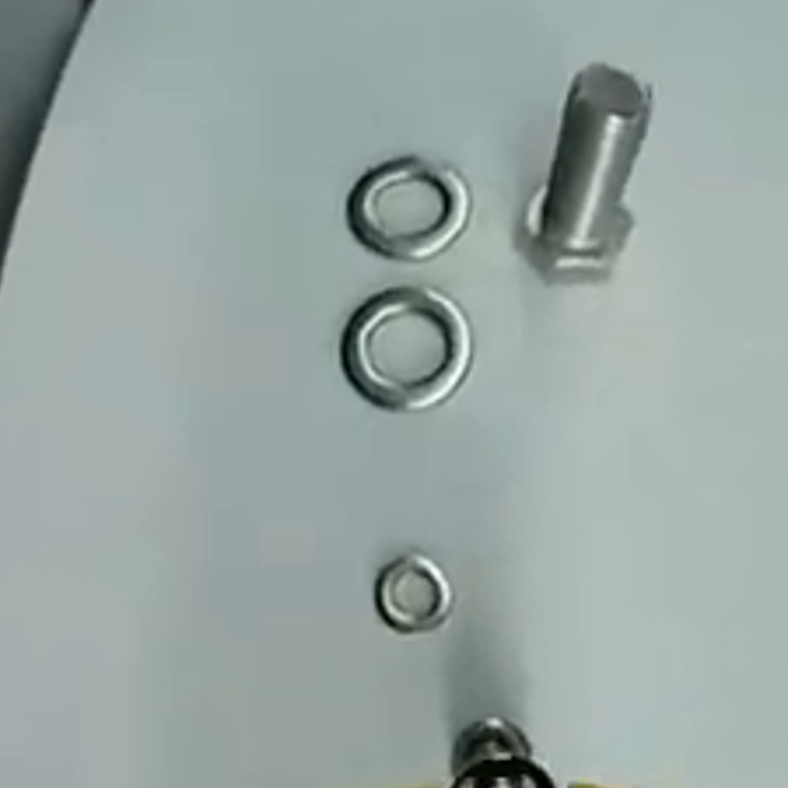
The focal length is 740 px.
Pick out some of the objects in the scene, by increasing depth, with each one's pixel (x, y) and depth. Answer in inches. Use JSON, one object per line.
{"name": "metal ring washer", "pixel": [408, 569], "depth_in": 7.3}
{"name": "large silver bolt", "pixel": [579, 222], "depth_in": 7.3}
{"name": "metal ring washer", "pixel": [362, 372], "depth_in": 7.8}
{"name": "metal ring washer", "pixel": [365, 225], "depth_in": 8.2}

